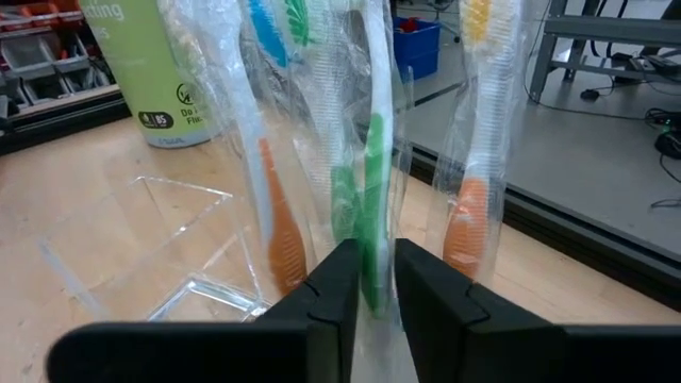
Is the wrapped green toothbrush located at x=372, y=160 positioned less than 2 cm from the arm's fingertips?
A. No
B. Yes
A
